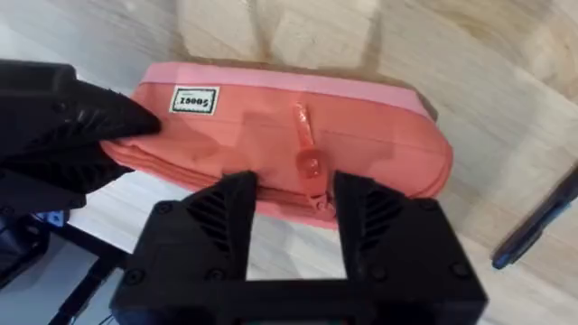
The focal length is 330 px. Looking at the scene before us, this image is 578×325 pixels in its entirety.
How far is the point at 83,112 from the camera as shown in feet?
0.603

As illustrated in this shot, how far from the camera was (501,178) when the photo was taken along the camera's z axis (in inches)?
10.20

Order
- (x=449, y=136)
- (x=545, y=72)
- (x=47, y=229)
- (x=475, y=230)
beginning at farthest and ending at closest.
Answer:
(x=47, y=229), (x=475, y=230), (x=449, y=136), (x=545, y=72)

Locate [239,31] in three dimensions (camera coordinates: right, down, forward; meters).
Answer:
(-0.038, -0.091, 0.237)

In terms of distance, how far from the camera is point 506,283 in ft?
1.073

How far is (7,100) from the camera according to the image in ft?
0.522

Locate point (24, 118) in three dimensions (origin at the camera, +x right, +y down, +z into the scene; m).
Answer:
(-0.136, -0.020, 0.167)

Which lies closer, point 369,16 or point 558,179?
point 369,16

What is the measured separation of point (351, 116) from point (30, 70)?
0.182 metres

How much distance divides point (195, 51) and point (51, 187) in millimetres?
134

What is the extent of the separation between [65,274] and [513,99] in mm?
2432

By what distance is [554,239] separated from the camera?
0.926 feet

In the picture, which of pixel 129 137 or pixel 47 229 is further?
pixel 47 229

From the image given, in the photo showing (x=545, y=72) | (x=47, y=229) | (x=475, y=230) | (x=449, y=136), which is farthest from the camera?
(x=47, y=229)

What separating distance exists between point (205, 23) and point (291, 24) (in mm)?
64

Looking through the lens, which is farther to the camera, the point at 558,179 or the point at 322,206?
the point at 558,179

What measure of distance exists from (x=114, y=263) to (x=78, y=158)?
1.436 m

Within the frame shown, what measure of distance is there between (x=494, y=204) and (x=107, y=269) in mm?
1514

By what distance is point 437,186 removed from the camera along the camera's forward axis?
21.1cm

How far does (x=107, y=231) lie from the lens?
44.3 cm

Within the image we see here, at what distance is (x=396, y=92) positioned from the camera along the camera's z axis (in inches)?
8.78

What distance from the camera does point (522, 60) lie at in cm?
20.7

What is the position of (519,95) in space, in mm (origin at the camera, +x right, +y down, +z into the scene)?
(150, -42, 219)
